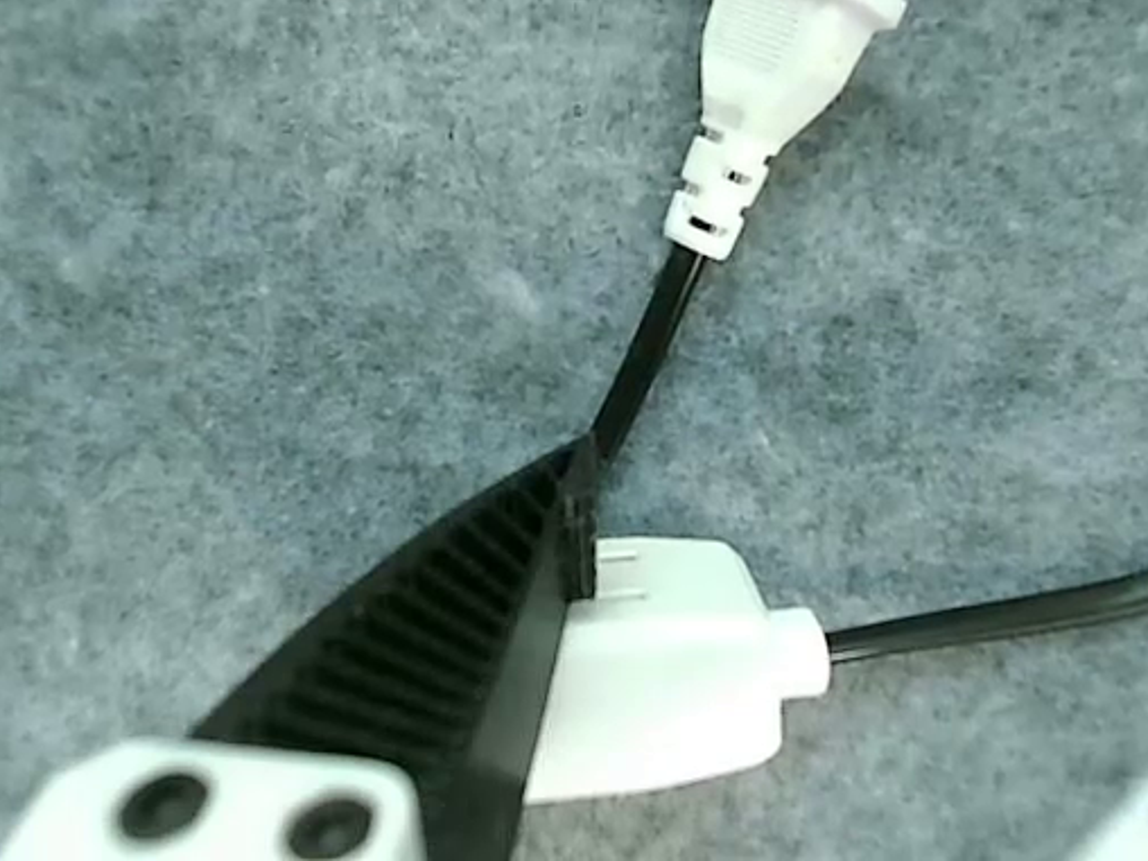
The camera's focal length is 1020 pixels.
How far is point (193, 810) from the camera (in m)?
0.07
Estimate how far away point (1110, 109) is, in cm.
13.3
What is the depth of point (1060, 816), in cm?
13.9
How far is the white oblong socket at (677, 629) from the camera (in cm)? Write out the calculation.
True size ≈ 3.0 cm
Edge pixels: (677, 538), (677, 785)
Size in pixels = 785 - 538 = 247 px
Depth = focal length * true size / size in pixels = 1020 * 3.0 / 247 = 12.4 cm
